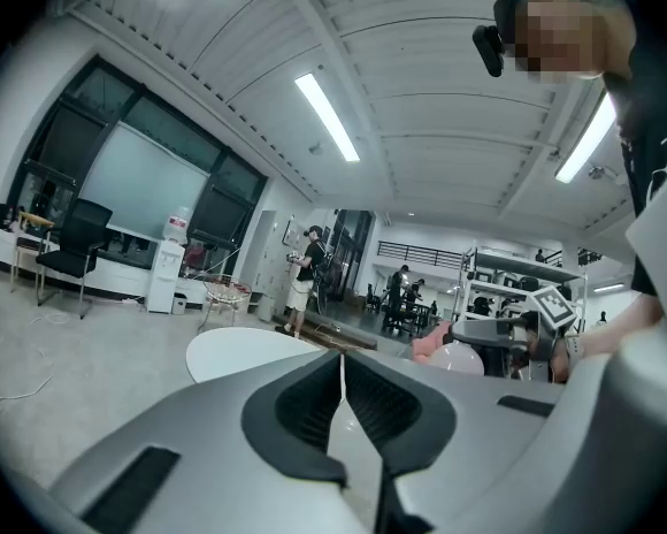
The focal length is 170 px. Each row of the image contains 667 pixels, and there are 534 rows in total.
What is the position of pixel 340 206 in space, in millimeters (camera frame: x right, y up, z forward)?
(154, 1286, 3576)

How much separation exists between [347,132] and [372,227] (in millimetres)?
3855

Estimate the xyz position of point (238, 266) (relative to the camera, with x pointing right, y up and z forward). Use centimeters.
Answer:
(-163.1, 0.8, 280.3)

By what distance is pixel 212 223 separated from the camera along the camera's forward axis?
2.473 meters

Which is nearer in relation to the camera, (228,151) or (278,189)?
(228,151)

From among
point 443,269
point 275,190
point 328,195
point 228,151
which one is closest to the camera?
point 228,151

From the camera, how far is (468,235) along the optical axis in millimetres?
4360

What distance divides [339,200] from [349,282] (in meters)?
2.695

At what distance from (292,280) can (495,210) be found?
3.883 metres

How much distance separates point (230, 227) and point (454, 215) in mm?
3933

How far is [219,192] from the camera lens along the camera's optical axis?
242.5 centimetres

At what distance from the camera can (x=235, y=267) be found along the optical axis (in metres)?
2.844

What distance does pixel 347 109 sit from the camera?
62.81 inches

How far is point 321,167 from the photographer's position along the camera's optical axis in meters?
2.890

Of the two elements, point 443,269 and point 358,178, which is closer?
point 358,178

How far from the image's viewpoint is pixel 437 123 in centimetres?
138.8

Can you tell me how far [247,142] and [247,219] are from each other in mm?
1310

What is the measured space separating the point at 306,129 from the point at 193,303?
2937 mm

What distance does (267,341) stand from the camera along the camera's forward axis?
0.683 m

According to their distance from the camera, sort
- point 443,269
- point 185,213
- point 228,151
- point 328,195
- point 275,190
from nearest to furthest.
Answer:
point 185,213 < point 228,151 < point 275,190 < point 328,195 < point 443,269

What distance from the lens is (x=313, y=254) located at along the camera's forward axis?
2264mm

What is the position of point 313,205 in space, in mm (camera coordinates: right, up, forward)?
(-484, 1466, 4001)

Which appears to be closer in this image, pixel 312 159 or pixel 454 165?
pixel 454 165
